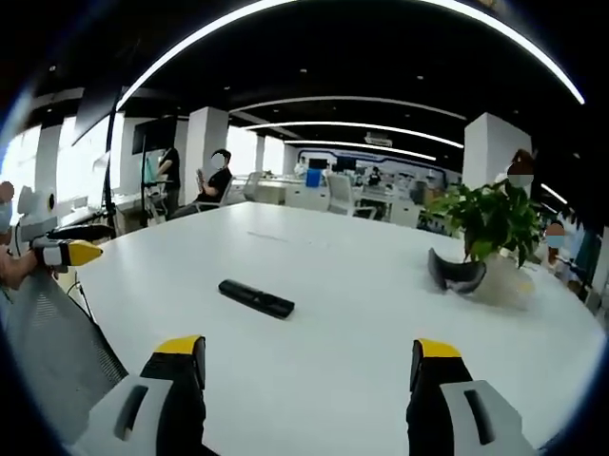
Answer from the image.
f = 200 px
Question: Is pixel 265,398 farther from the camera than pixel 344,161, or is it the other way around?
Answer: That's pixel 344,161.

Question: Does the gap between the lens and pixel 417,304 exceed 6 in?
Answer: Yes.

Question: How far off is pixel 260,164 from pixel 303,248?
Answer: 187.1 in

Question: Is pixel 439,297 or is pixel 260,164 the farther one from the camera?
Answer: Looks like pixel 260,164.

